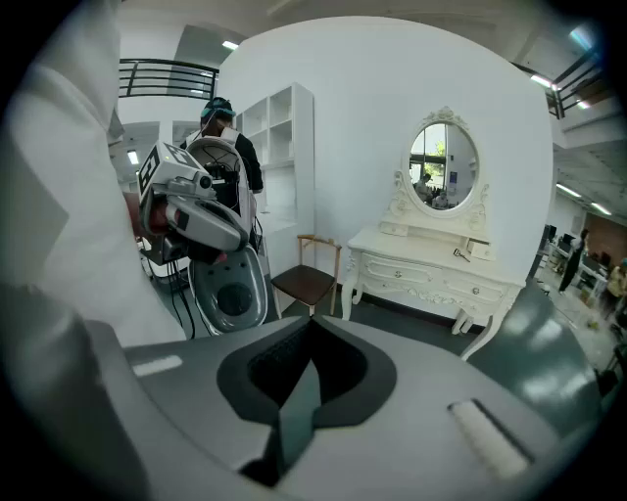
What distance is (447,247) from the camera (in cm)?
74.2

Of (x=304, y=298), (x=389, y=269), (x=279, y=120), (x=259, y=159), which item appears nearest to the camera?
(x=389, y=269)

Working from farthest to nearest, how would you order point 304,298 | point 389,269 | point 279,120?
point 279,120 > point 304,298 > point 389,269

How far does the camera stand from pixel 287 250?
3.909 feet

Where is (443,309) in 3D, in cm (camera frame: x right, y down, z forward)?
(117.4, 57.0, 104.0)

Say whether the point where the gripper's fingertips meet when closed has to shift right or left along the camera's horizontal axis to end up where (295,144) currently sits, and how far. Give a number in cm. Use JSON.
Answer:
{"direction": "left", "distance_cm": 14.8}

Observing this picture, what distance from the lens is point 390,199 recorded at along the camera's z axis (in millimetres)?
1031

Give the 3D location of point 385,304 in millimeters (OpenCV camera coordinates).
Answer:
(698, 568, 1326)

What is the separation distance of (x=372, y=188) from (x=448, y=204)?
576 mm

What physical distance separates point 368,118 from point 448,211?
2.995 ft

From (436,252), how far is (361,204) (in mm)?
698

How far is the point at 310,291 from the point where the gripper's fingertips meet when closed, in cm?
93.7

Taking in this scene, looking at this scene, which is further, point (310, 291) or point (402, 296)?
point (402, 296)

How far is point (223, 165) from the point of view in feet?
2.003

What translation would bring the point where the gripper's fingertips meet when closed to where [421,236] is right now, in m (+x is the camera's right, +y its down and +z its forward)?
(0.761, -0.132, 0.804)

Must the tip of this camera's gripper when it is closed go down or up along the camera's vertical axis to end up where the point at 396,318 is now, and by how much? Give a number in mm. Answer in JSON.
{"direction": "down", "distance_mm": 621}

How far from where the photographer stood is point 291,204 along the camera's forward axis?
4.907 feet

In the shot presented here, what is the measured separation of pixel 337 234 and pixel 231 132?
1.129 m

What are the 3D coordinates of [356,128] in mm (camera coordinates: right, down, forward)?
(335, -966, 988)

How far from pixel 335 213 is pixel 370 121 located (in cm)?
83.4

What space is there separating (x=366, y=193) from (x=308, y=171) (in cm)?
55.1

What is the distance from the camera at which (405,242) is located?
820 millimetres

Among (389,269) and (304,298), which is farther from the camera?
(304,298)

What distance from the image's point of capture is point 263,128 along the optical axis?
1.296 meters

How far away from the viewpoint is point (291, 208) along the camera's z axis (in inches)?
59.29

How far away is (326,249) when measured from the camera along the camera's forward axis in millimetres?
1496
